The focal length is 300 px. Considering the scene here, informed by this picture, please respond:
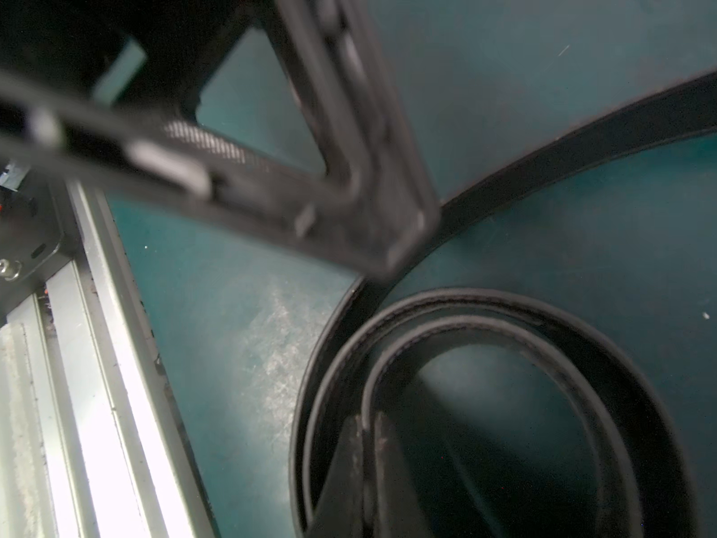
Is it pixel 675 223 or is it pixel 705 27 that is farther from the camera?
pixel 705 27

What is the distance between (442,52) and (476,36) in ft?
0.06

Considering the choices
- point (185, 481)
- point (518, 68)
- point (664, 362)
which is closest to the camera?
point (664, 362)

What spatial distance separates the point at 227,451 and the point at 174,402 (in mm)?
37

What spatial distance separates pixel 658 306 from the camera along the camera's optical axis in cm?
10.9

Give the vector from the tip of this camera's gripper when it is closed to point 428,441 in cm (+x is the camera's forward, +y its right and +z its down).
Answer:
(2.1, 2.6, 1.3)

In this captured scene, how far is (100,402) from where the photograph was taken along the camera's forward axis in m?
0.15

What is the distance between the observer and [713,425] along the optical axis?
9.8 cm

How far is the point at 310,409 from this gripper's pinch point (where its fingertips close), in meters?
0.04

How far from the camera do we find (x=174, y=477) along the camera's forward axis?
131 millimetres

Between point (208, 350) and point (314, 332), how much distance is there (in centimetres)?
5.6

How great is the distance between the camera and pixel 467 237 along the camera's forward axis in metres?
0.13

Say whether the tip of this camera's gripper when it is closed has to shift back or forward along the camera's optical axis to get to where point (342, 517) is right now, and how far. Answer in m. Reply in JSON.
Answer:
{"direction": "back", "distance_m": 0.032}

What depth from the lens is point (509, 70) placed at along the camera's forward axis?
0.15m

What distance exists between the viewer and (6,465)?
153mm

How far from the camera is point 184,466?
13.3 cm

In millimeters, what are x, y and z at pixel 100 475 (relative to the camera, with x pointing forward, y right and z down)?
(140, -120, 89)

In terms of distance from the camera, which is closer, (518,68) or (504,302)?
(504,302)

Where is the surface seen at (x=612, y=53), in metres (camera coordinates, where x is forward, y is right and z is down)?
(0.143, 0.122, -0.096)

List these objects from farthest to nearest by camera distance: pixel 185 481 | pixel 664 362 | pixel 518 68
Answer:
pixel 518 68 > pixel 185 481 > pixel 664 362

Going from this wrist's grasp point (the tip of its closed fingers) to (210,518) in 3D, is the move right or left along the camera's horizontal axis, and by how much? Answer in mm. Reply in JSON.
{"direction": "left", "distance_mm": 63}

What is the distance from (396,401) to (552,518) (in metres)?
0.06

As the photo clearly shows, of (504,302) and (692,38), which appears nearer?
(504,302)

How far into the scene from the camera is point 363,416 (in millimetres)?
104

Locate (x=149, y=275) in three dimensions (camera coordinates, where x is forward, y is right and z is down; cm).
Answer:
(17.2, -11.9, 0.3)

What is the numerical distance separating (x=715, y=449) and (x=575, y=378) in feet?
0.15

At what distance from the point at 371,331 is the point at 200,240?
0.11 metres
